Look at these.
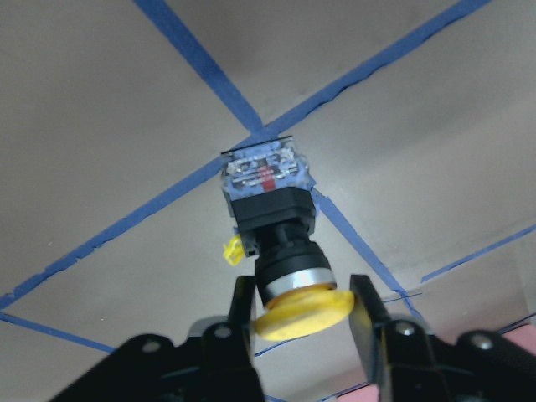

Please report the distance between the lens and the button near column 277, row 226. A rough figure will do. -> The button near column 277, row 226 sits about 14 centimeters away.
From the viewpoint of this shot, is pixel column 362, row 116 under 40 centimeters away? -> yes
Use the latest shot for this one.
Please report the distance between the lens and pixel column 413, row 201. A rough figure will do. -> I'd estimate 29 centimeters.
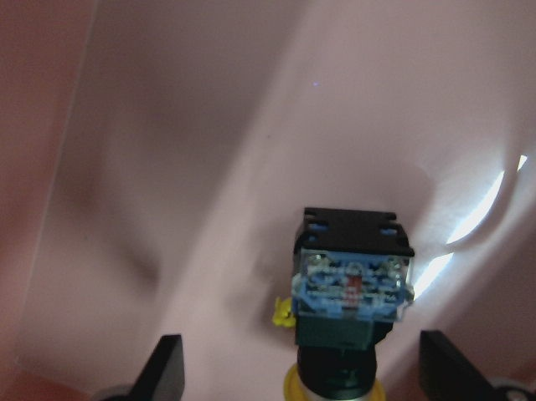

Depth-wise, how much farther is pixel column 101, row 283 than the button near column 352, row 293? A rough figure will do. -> By about 4 centimeters.
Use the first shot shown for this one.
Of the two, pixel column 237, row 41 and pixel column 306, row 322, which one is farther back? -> It's pixel column 237, row 41.
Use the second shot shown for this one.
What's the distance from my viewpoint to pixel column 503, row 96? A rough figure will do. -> I'd say 12 centimeters.
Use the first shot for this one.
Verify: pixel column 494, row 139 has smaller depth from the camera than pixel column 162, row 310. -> yes
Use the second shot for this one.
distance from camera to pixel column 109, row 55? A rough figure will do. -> Looks like 12 centimeters.
